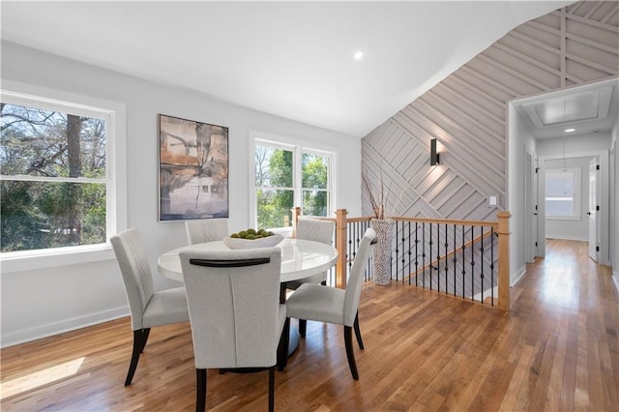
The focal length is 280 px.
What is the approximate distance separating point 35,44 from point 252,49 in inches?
70.9

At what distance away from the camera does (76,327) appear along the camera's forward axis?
2.53m

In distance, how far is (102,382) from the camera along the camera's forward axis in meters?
1.80

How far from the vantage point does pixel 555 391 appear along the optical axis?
169 cm

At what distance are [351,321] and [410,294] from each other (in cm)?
187

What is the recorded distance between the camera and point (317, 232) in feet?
9.64

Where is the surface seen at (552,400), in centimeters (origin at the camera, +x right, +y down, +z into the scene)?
(141, 113, 161)

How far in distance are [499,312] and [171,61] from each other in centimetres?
418

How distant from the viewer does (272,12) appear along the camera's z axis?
2525mm

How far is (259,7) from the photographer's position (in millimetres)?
2455

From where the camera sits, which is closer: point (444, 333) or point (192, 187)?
point (444, 333)

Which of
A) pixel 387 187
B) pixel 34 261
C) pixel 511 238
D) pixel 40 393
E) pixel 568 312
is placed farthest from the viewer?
pixel 387 187

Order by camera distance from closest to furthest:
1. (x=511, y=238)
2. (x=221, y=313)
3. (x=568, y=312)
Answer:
1. (x=221, y=313)
2. (x=568, y=312)
3. (x=511, y=238)

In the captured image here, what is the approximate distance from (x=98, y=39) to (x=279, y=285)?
104 inches

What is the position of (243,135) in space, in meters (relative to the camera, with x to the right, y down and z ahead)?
(-0.90, -0.95, 3.77)

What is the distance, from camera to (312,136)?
15.6 ft

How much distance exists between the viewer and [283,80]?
11.3ft

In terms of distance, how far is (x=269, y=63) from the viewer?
10.3ft

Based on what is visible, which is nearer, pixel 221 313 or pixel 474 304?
pixel 221 313

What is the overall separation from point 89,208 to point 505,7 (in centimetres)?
501

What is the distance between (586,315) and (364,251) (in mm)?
2740

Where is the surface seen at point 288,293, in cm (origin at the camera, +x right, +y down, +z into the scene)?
(-27, 112, 355)
